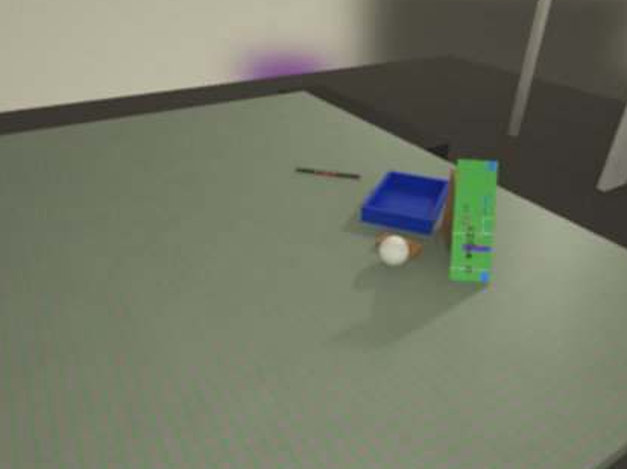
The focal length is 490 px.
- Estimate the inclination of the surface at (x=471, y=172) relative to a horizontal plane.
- 52 deg
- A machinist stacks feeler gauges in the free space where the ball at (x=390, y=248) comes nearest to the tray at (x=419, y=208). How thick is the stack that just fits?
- 82 mm
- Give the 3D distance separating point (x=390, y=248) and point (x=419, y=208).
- 204 mm
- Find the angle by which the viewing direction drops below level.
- 31 deg
